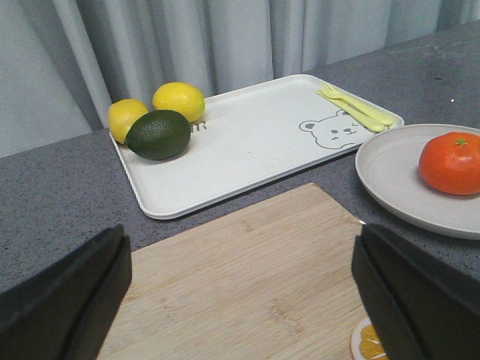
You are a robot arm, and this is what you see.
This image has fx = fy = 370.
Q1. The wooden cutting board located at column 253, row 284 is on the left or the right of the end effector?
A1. Right.

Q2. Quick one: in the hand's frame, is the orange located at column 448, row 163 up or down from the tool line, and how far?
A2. 6.1 cm down.

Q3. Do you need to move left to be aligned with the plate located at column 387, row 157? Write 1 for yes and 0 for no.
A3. 0

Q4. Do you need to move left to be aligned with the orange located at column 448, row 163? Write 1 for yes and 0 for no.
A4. 0

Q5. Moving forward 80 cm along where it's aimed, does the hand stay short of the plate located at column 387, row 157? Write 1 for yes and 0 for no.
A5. 0

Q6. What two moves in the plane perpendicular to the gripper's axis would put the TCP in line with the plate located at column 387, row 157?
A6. 19.1 cm right, then 8.5 cm down.

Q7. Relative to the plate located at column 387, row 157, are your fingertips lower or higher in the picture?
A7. Lower.

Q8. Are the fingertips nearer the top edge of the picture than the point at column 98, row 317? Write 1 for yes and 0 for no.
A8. 1.

